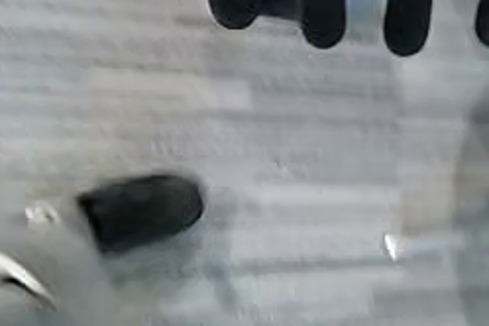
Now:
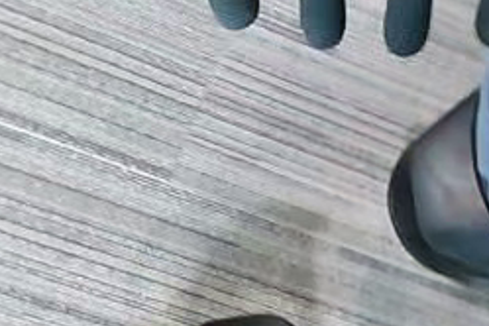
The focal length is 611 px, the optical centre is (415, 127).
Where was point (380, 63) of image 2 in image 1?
out of view
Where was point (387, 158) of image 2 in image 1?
out of view
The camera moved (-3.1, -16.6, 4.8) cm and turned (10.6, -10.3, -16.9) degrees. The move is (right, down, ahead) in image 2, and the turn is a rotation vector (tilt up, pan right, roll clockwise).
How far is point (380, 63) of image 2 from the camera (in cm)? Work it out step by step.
Match in image 1: out of view, so can't triangulate
Depth by eye: about 63.7 cm
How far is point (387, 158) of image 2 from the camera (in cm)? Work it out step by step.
Match in image 1: out of view, so can't triangulate
Depth by eye: about 61.9 cm
